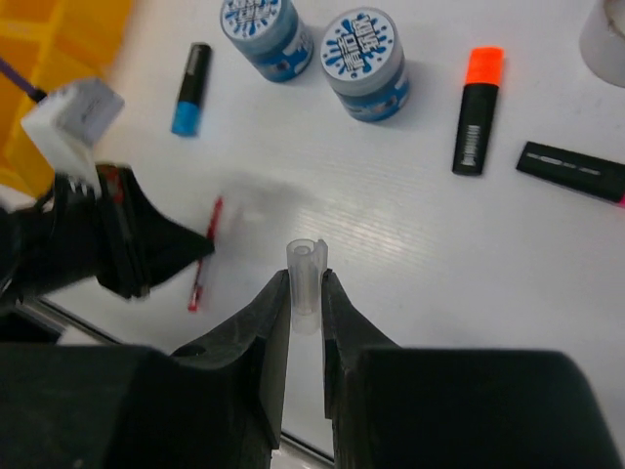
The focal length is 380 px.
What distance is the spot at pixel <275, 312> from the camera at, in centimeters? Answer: 10.0 centimeters.
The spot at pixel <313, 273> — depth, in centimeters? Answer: 14.3 centimeters.
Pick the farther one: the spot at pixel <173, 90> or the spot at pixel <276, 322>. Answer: The spot at pixel <173, 90>.
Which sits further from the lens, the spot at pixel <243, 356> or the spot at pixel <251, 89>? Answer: The spot at pixel <251, 89>.
